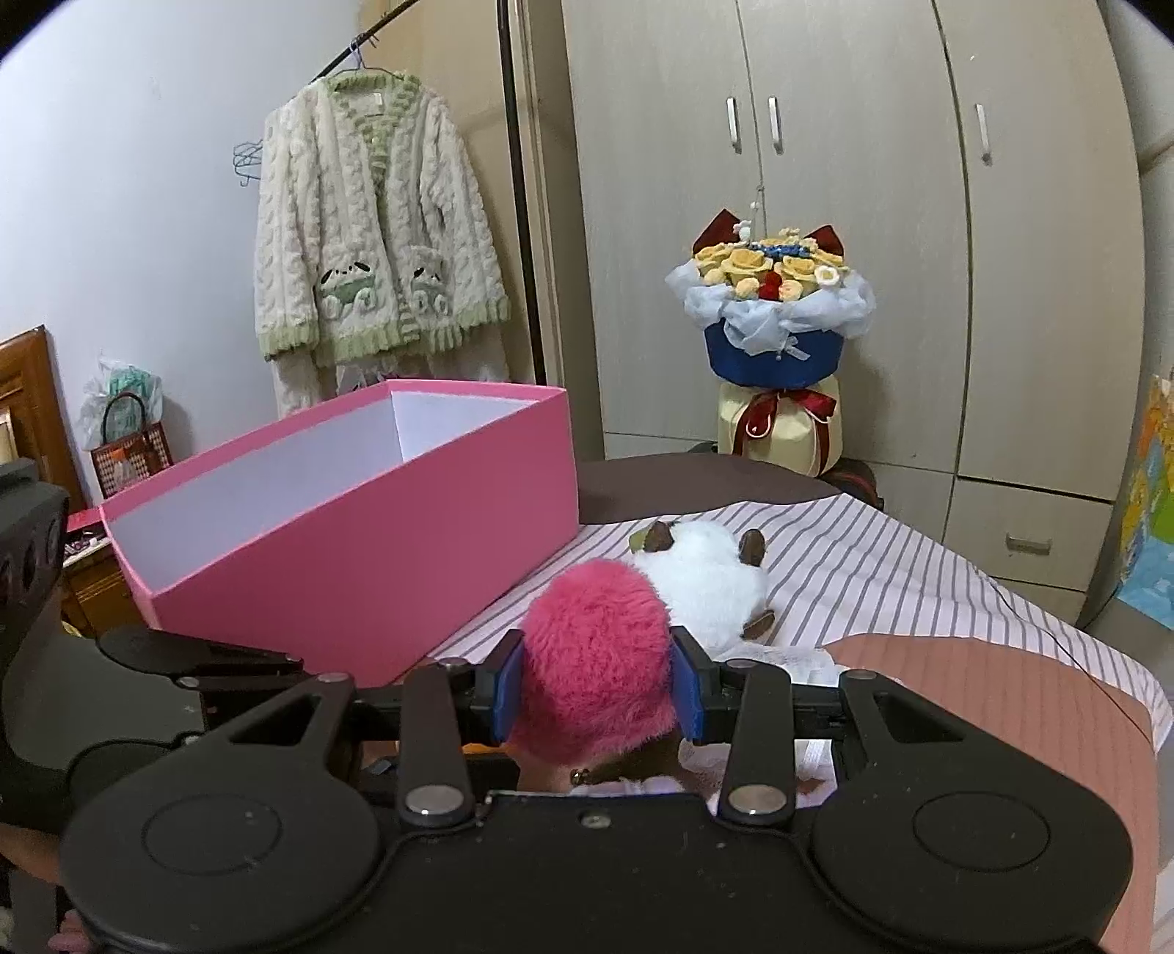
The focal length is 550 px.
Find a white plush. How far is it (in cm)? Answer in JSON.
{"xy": [711, 594], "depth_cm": 23.2}
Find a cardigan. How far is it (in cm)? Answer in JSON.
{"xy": [376, 256], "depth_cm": 93.6}
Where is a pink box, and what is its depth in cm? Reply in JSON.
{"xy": [344, 534], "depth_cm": 23.2}
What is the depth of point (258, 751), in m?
0.059
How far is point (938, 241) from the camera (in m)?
0.655
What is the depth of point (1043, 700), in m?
0.205
